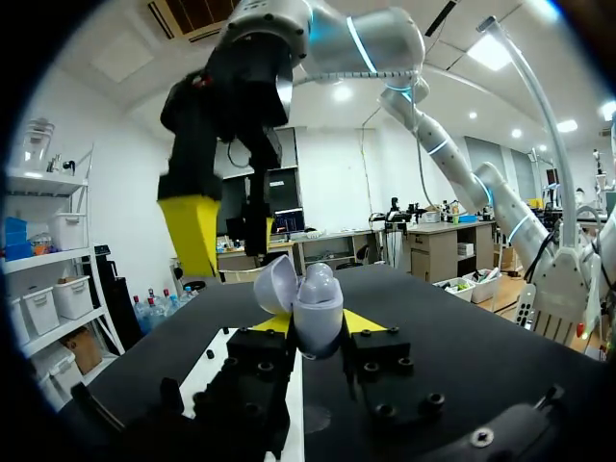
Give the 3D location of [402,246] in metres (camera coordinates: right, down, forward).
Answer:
(0.964, 0.134, 2.146)

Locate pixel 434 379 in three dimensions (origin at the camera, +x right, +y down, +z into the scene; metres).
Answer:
(0.132, 0.163, 0.155)

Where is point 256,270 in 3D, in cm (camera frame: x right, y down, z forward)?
(-45.4, 26.9, 145.5)

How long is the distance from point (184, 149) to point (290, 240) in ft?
8.252

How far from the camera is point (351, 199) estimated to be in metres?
2.978

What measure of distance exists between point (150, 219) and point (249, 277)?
1.655m

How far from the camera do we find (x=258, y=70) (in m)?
0.097

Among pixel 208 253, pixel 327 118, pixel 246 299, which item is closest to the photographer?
pixel 208 253

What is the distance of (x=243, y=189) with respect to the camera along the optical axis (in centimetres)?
303.6

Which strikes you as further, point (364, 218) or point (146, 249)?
point (364, 218)

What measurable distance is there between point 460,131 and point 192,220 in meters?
4.359

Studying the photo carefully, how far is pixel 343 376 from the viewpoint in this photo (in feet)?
0.661

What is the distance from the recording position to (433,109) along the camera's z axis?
217.7 centimetres

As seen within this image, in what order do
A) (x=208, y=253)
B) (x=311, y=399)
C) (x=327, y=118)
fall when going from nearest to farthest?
1. (x=208, y=253)
2. (x=311, y=399)
3. (x=327, y=118)

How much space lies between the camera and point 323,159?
2960 millimetres

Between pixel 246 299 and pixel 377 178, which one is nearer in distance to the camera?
pixel 246 299

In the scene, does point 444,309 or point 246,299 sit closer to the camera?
point 444,309

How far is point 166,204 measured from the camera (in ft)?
0.229

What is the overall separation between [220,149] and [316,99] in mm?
1786

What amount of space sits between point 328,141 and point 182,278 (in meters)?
2.942

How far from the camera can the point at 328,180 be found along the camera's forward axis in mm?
2971

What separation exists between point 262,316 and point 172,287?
8.319ft

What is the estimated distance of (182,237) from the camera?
0.078 m
